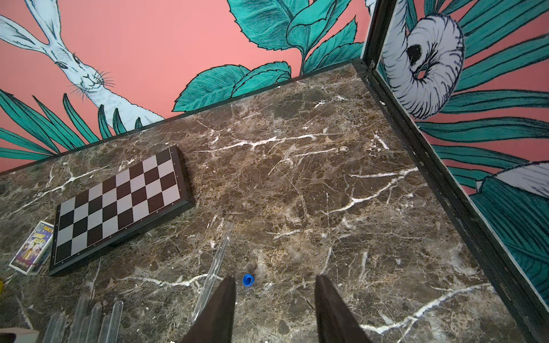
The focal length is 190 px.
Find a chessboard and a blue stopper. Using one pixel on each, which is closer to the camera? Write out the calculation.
Chessboard: pixel (126, 204), depth ≈ 38.8 cm
Blue stopper: pixel (248, 280), depth ≈ 30.8 cm
Compare the depths: 30.8 < 38.8
Closer: blue stopper
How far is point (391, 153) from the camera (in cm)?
36.9
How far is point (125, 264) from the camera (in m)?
0.365
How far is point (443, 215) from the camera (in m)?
0.310
